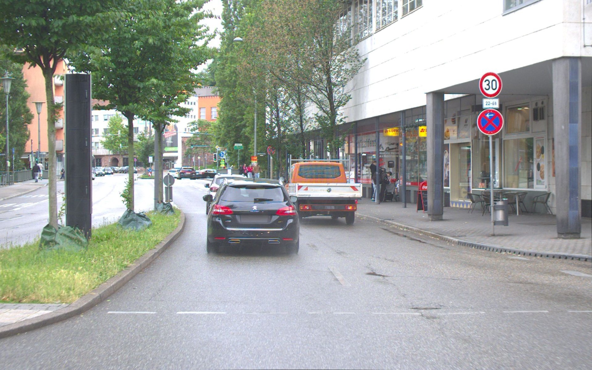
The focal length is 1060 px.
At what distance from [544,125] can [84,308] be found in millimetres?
24978

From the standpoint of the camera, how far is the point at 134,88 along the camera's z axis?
24.5 metres

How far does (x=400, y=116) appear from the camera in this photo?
141ft

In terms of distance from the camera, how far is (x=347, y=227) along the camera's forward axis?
3171 cm

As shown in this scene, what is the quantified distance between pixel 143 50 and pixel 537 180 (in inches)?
693

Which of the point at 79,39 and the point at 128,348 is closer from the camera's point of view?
the point at 128,348

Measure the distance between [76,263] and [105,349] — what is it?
6.15 meters

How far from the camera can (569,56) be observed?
72.5 ft

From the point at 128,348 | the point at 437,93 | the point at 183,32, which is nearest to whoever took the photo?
the point at 128,348

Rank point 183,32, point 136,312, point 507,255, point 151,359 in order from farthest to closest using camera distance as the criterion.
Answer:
point 183,32 → point 507,255 → point 136,312 → point 151,359

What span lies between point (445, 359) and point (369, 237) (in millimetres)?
18342

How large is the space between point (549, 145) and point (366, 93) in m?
16.1

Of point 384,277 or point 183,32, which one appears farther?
point 183,32

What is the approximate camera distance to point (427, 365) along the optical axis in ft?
28.0

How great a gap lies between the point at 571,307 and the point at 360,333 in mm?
3455

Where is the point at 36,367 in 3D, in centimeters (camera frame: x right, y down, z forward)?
(-206, 148, 845)

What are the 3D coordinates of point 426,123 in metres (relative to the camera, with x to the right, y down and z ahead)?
(4.88, -2.12, 38.86)

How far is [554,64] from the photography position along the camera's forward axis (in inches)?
906

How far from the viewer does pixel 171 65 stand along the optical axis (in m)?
24.3

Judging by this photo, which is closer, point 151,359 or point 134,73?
point 151,359

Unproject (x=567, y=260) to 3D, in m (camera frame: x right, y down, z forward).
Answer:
(5.01, 1.44, 19.33)

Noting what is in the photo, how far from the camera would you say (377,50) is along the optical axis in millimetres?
46671

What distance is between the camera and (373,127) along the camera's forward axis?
4773cm
